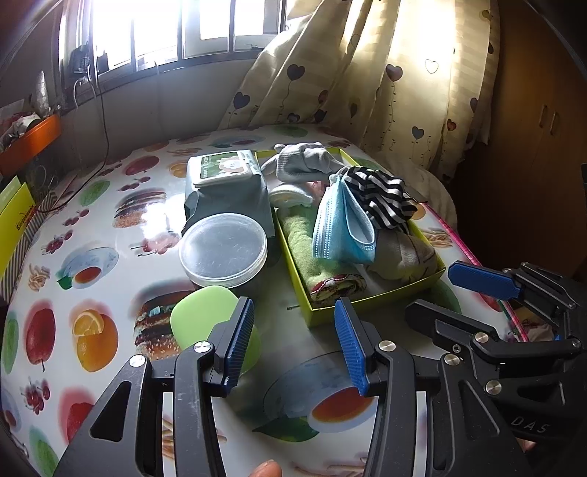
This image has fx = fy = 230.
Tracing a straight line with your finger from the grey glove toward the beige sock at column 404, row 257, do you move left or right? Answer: Right
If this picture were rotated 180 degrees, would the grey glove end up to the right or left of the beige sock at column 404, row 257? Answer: Right
